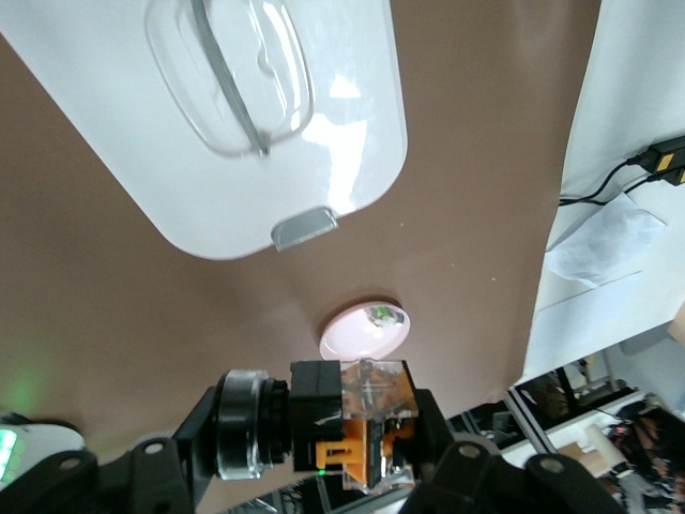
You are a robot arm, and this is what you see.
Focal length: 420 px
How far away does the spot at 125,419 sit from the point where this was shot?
Roughly 775 mm
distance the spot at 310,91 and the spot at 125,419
Roughly 737 mm
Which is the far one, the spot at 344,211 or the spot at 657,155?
The spot at 657,155
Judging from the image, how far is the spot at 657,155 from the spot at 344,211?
Roughly 629 mm
